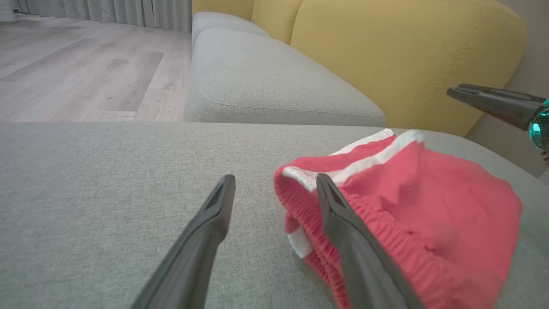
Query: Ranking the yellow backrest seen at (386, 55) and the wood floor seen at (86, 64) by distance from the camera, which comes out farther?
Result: The wood floor
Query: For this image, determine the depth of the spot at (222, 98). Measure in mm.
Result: ~463 millimetres
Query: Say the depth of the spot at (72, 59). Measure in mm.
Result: ~1356 millimetres
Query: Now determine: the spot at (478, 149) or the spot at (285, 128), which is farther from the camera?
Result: The spot at (478, 149)
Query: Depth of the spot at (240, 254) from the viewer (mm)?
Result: ~139 millimetres
